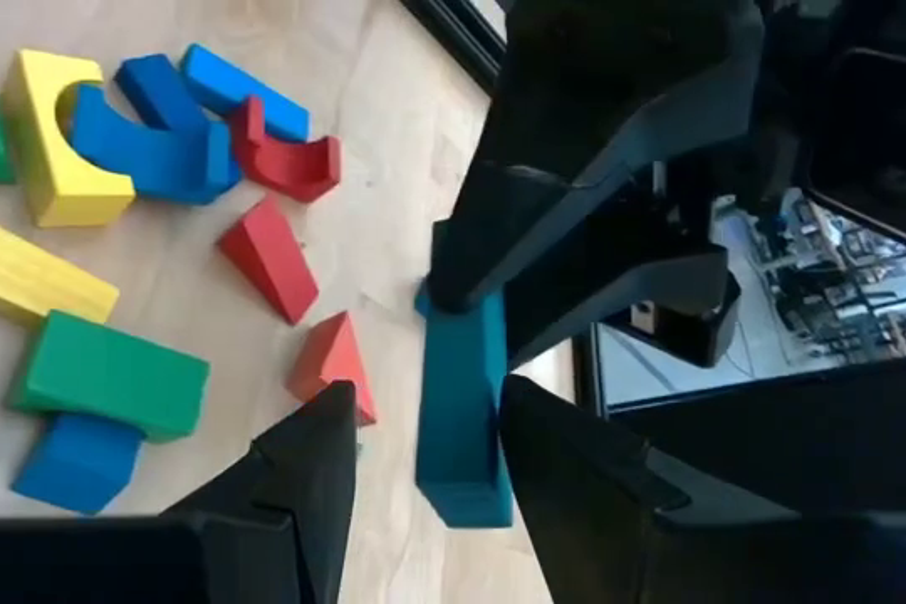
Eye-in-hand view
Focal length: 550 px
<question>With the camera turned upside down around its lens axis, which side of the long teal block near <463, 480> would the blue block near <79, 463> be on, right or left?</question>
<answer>right</answer>
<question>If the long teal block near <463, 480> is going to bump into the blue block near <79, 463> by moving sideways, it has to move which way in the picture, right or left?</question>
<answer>left</answer>
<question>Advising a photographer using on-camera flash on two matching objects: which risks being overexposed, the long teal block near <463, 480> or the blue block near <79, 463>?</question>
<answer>the long teal block</answer>
